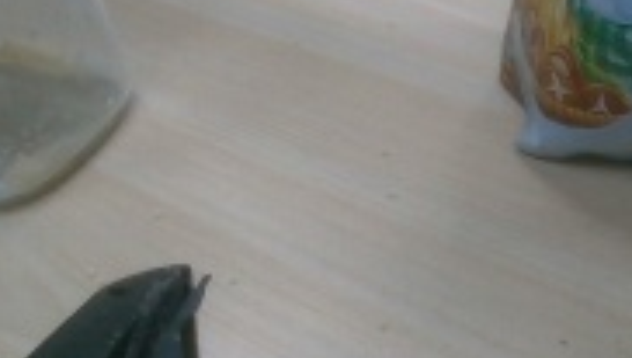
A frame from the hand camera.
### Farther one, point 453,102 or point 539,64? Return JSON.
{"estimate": "point 453,102"}

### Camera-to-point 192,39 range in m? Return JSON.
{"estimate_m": 0.285}

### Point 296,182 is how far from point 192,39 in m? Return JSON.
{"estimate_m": 0.092}

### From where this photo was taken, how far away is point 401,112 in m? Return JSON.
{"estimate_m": 0.235}

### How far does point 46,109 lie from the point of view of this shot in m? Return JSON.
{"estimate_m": 0.223}

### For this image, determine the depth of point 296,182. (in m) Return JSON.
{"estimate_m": 0.219}

